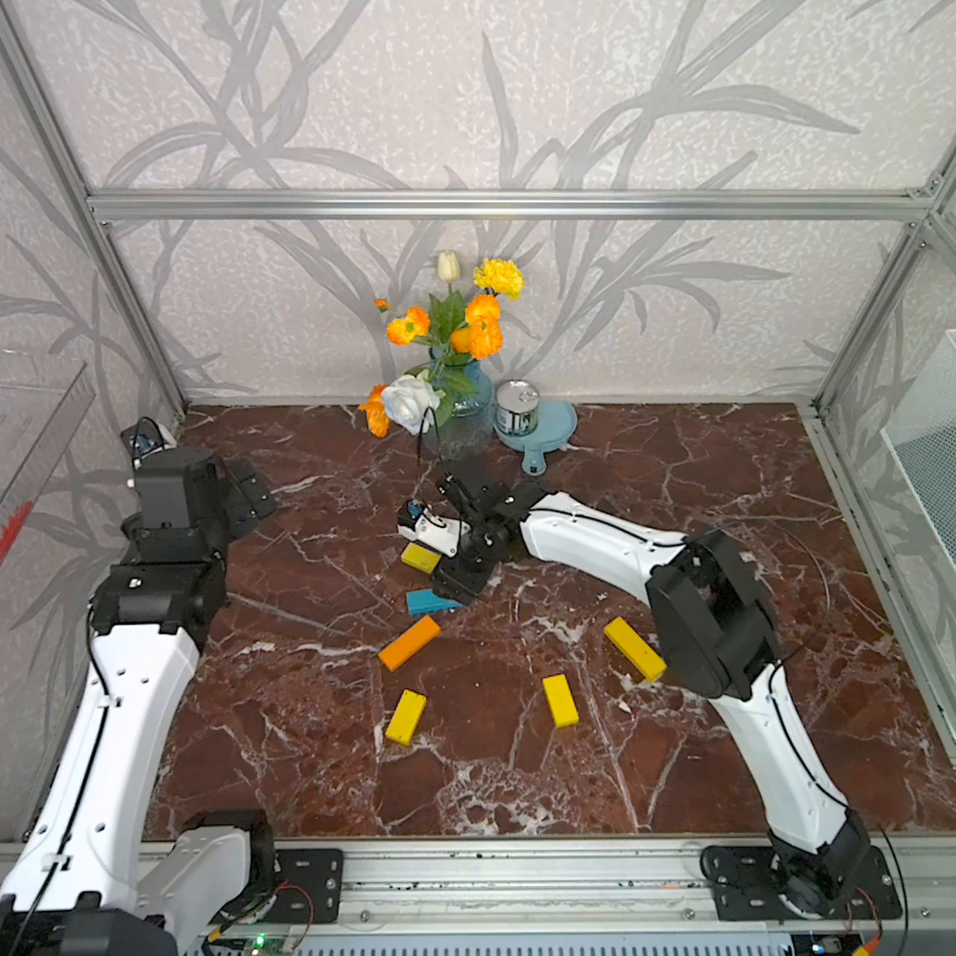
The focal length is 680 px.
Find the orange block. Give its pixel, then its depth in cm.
(404, 647), 93.1 cm
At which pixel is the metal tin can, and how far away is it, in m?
(518, 399), 1.162 m
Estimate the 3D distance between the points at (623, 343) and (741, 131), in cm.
37.9
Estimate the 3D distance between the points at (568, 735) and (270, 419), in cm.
73.6
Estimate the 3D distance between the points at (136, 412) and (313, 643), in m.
0.52
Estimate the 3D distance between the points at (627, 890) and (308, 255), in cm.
95.0
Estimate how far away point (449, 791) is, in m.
0.82
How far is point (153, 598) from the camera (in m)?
0.51
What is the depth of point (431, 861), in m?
0.78
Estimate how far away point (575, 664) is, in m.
0.92
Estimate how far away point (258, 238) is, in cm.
102.7
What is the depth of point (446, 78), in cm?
85.9
